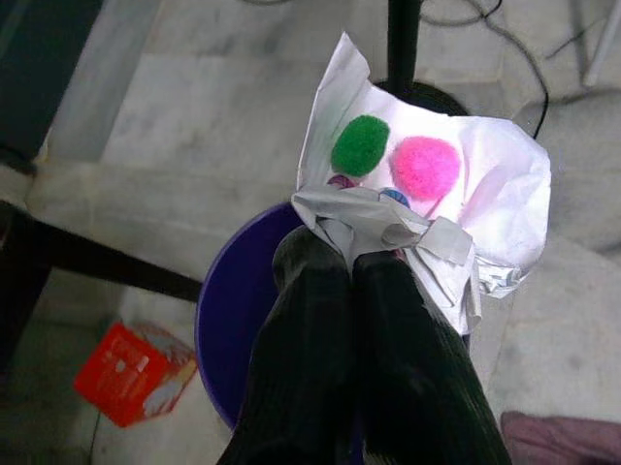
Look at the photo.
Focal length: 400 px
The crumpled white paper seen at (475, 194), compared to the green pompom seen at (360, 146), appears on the right side in the image.
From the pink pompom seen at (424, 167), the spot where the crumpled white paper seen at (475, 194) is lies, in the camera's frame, 18 mm to the right, 7 mm down and 7 mm forward.
